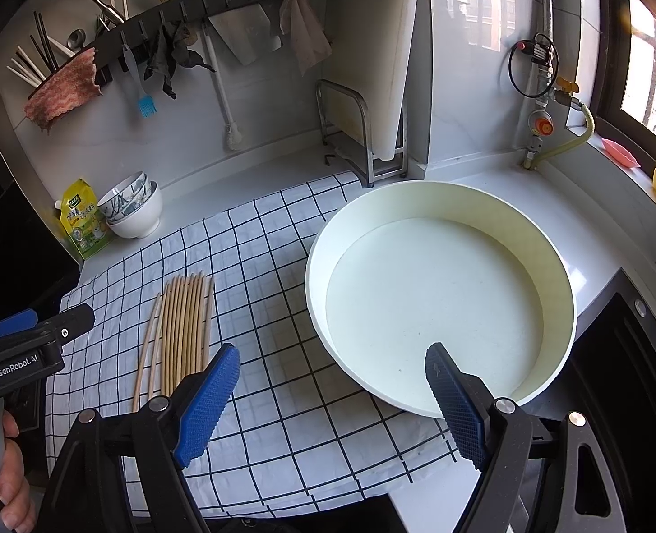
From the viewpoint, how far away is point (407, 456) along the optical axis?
0.207 m

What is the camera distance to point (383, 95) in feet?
1.086

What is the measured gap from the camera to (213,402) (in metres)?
0.083

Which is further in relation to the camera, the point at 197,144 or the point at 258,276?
the point at 197,144

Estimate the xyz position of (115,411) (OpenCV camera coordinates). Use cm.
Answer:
(-29.7, 19.4, 25.9)

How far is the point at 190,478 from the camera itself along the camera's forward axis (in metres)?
0.204

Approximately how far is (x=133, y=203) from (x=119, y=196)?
33 mm

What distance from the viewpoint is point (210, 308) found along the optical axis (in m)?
0.348

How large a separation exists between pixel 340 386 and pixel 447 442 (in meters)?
0.125

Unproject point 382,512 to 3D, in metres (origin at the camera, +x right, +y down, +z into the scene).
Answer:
(0.049, 0.225, 0.176)

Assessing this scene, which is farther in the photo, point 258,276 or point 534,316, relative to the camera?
point 258,276

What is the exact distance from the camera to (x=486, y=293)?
0.283 metres

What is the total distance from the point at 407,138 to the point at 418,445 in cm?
44.1

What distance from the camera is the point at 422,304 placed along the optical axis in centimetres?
28.7

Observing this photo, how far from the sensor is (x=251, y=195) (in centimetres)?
51.4

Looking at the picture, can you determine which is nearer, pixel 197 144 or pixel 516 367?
pixel 516 367

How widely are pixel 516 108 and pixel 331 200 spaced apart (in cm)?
43.3
